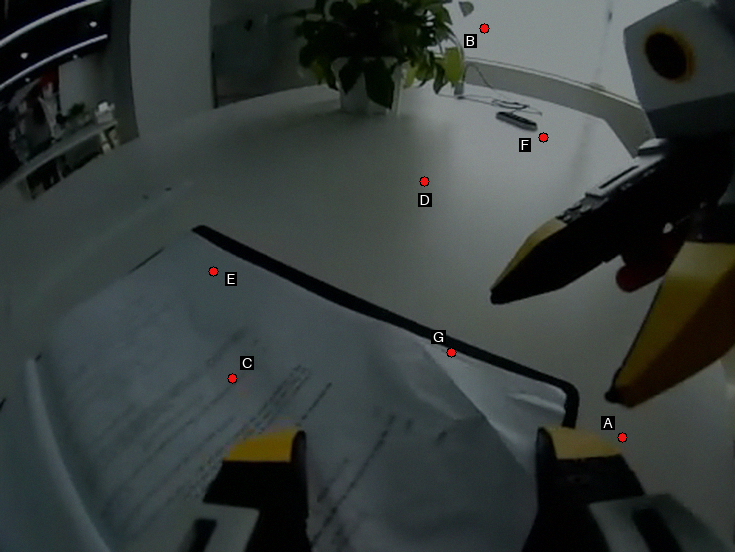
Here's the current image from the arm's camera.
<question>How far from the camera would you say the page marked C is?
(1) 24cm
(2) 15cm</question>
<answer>(2) 15cm</answer>
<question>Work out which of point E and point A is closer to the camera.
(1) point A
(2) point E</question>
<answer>(1) point A</answer>
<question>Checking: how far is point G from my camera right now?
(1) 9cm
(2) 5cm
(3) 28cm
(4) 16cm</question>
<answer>(4) 16cm</answer>
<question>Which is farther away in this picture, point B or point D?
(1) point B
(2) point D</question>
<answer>(1) point B</answer>
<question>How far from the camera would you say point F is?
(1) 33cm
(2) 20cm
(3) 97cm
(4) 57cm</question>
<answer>(4) 57cm</answer>
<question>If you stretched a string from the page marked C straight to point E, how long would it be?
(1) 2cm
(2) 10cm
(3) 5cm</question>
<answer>(2) 10cm</answer>
